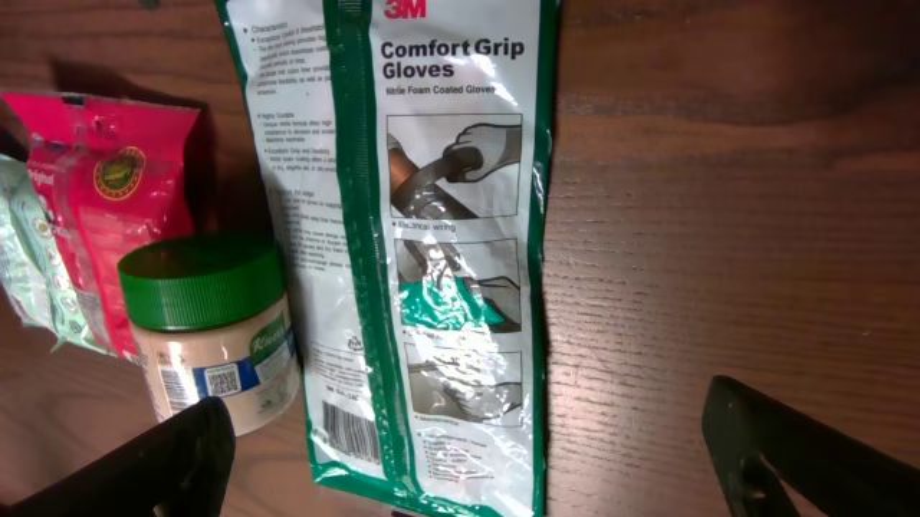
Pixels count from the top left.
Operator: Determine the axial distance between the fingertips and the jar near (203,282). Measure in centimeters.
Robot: Only counting the approach direction, the jar near (203,282) is forward of the fingertip plane by 9.2 cm.
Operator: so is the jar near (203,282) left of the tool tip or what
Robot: Yes.
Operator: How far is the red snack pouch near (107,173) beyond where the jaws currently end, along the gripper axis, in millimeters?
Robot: Only counting the approach direction, the red snack pouch near (107,173) is forward of the fingertip plane by 148 mm.
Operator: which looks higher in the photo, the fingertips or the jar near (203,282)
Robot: The jar near (203,282) is higher in the photo.
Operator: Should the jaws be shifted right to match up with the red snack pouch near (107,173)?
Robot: No.
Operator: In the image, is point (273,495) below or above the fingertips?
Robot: Point (273,495) appears below the fingertips in the image.
